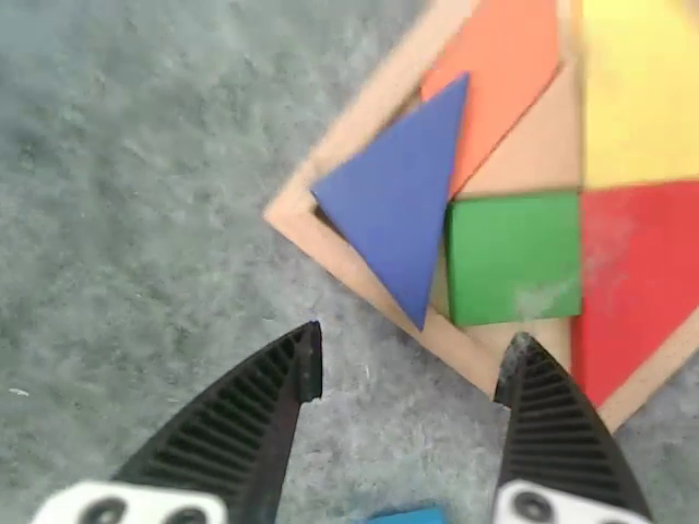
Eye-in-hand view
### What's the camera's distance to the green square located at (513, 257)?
5.3 in.

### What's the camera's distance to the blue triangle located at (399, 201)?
5.1 in.

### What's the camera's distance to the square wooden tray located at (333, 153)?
5.2 in.

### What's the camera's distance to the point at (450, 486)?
6.3 in.

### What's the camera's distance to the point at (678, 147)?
5.1 in.

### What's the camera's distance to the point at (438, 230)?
5.1 in.

